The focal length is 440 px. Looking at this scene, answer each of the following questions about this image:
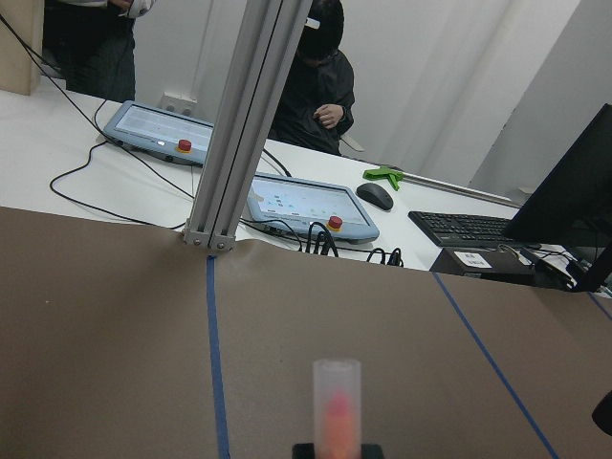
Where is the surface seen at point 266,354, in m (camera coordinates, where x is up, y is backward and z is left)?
(-0.138, -0.499, 0.045)

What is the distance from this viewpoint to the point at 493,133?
2.23 metres

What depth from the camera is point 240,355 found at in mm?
485

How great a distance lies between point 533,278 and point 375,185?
0.46 metres

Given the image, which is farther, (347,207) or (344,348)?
(347,207)

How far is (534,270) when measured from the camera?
41.54 inches

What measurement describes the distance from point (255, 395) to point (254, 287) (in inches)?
6.46

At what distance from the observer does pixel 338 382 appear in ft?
0.48

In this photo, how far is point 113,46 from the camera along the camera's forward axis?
1.27 metres

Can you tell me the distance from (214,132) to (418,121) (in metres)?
2.41

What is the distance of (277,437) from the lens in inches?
16.55

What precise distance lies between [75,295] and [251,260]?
230 mm

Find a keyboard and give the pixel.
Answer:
[469, 228]

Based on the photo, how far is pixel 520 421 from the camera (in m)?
0.55

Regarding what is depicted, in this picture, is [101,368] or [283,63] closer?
[101,368]

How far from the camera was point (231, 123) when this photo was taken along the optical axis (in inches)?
20.34

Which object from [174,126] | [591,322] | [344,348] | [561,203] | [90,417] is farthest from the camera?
[174,126]

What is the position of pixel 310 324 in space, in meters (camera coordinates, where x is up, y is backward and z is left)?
(-0.118, -0.564, -0.005)
